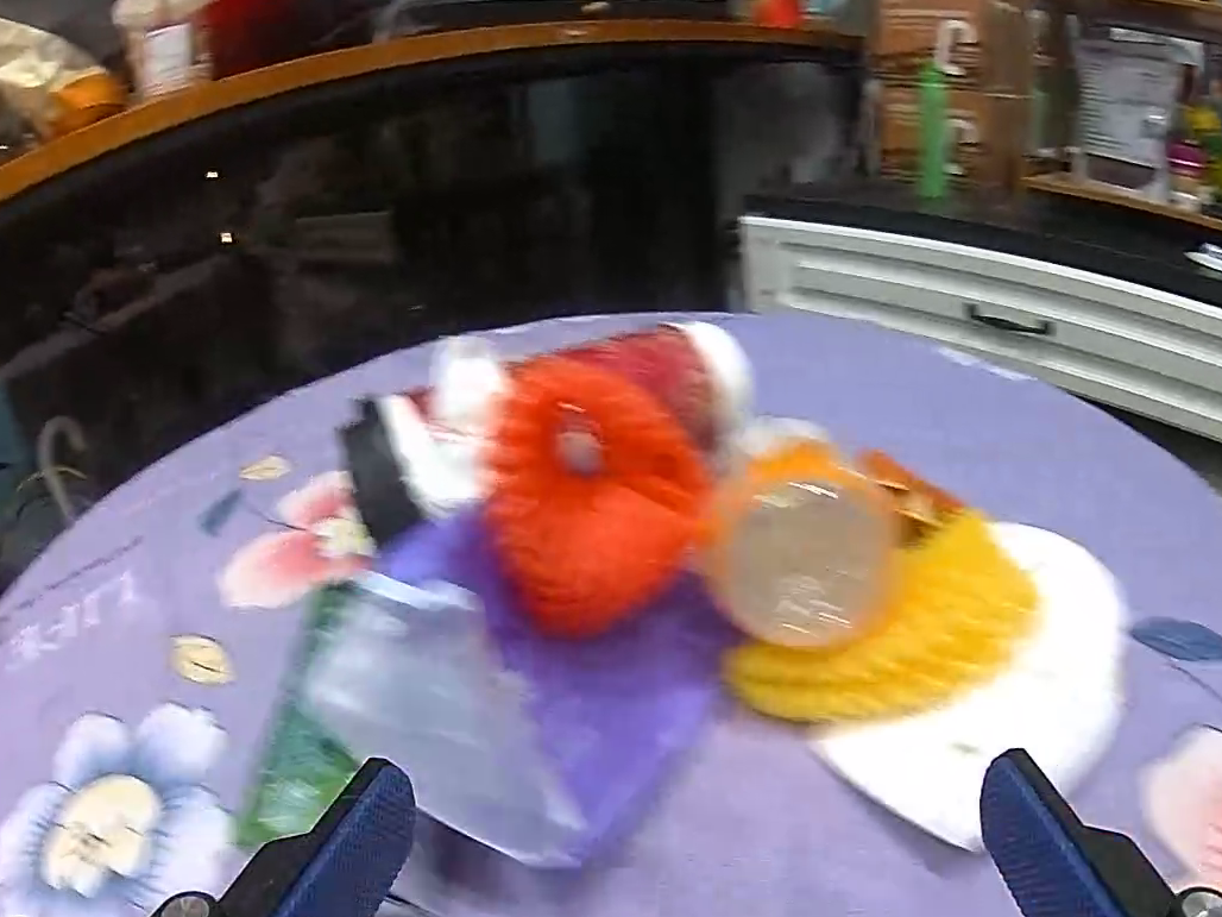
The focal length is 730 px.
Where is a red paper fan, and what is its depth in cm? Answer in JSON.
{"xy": [599, 490], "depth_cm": 20.9}
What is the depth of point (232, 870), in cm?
19.2
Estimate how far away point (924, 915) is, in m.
0.176
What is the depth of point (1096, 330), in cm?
69.6
